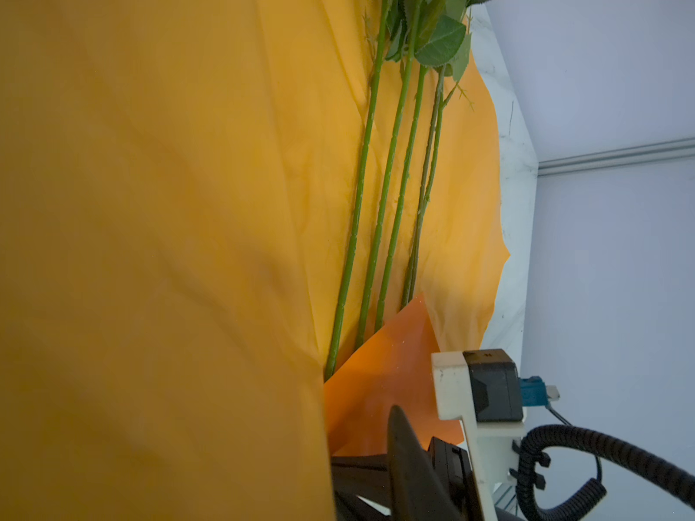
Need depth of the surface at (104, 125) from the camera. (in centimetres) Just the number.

12

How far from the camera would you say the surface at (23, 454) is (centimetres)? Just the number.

11

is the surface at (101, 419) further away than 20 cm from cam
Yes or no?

No.

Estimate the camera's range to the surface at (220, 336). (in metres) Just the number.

0.15

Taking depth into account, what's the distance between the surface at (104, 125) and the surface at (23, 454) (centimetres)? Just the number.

11

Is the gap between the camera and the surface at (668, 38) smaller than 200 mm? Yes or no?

No.

